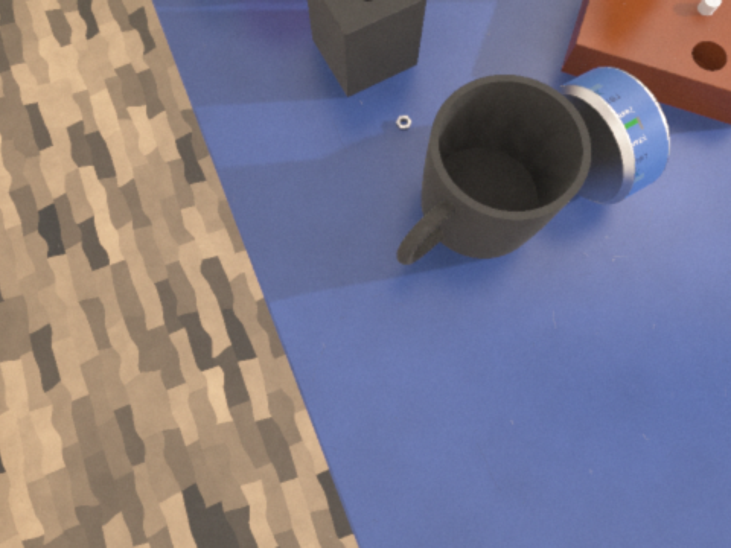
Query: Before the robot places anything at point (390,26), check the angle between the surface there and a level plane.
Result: about 90°
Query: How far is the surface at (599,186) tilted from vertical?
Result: about 0°
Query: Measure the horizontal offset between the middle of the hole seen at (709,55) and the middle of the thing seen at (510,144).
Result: about 0.19 m
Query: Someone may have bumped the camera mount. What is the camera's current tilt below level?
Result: about 75°
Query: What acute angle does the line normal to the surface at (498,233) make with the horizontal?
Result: about 1°
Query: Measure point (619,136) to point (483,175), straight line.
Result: about 0.10 m
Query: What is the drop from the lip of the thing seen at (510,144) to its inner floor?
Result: about 0.08 m
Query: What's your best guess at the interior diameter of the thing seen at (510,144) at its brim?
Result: about 0.08 m
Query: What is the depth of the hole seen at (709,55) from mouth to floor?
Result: about 0.02 m
